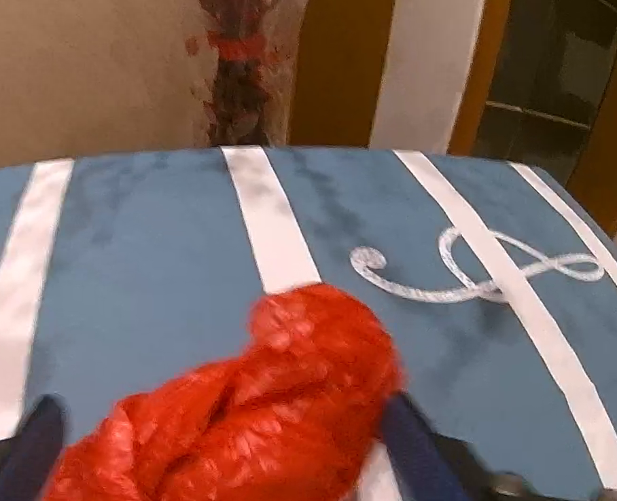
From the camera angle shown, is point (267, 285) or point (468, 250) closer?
point (267, 285)

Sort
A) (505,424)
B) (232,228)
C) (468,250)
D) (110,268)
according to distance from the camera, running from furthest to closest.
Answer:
(468,250), (232,228), (110,268), (505,424)

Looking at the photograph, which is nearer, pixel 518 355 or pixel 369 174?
pixel 518 355

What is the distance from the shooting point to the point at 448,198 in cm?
27.7

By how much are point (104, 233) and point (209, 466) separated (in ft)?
0.502

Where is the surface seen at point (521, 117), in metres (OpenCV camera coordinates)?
(0.730, -0.449, 1.226)

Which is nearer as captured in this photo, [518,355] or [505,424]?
[505,424]

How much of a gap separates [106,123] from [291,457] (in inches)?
26.55

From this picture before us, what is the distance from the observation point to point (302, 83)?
667mm

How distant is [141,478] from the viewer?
0.266 feet

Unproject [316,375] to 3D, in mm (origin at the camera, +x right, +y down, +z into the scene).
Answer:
(3, 30, 98)

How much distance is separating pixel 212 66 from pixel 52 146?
0.447 m

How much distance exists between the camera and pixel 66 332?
14.7cm

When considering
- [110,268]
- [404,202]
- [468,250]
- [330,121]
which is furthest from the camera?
[330,121]

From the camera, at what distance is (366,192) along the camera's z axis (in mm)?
262

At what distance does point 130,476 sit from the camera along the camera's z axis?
0.268 ft

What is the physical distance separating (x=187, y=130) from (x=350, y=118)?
289 mm

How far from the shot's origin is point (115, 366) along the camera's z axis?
14.1 centimetres

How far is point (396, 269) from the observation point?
0.211m

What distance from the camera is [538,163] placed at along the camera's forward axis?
1387 millimetres

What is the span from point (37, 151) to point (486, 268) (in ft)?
2.285

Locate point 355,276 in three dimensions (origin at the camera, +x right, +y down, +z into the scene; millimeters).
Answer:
(23, 12, 201)
